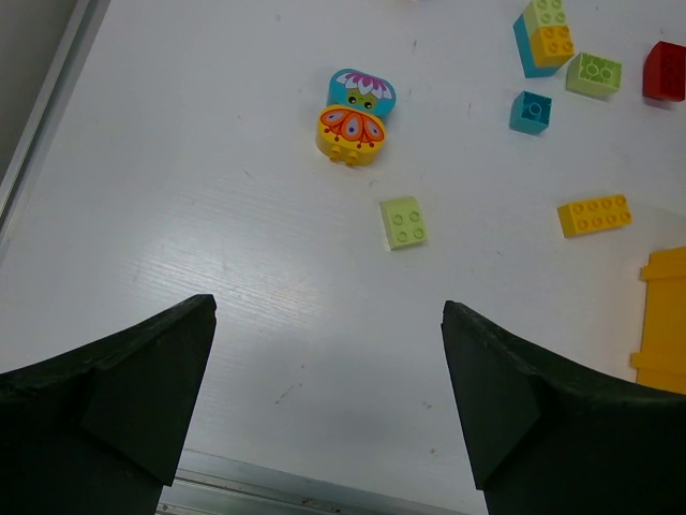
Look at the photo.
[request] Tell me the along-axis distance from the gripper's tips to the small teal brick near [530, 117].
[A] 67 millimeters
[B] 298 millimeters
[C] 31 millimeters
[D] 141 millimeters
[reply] B
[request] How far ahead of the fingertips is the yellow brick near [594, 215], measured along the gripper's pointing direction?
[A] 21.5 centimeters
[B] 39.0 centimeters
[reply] A
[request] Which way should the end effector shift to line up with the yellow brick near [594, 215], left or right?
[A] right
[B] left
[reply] A
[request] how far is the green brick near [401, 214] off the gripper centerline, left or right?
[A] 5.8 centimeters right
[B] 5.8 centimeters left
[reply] A
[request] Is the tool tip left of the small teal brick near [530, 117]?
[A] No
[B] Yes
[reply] B
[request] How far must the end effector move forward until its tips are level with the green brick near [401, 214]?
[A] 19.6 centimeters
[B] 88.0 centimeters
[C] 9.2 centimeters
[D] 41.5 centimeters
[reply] A
